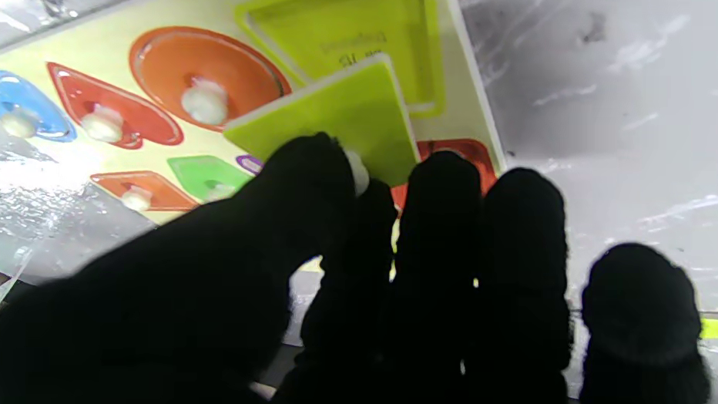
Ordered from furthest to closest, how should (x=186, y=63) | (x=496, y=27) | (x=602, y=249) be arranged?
1. (x=602, y=249)
2. (x=186, y=63)
3. (x=496, y=27)

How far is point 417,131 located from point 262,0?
2.20 inches

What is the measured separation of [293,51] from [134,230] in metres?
0.248

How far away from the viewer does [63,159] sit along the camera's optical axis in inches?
8.94

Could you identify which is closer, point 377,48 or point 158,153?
point 377,48

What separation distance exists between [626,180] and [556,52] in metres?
0.056

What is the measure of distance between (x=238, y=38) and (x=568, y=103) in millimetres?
92

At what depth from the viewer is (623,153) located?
0.122 meters

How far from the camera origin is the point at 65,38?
14.3cm

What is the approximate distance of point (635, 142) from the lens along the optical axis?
117 millimetres

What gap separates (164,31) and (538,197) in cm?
11.4

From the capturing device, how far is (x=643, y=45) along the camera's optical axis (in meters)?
0.094

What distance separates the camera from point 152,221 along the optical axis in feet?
0.923

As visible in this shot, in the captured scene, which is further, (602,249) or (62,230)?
(62,230)

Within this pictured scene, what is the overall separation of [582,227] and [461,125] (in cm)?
7.4

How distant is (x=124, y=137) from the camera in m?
0.187

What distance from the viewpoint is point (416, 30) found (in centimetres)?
10.3

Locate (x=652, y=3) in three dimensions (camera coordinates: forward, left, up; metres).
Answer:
(0.086, -0.061, 0.041)

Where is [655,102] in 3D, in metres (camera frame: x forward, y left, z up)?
(0.105, -0.075, 0.025)

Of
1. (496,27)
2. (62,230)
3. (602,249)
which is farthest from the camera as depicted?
(62,230)

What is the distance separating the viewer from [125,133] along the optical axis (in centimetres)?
18.4

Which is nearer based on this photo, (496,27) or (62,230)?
(496,27)

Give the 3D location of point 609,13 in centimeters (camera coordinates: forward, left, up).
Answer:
(9.0, -5.4, 4.0)
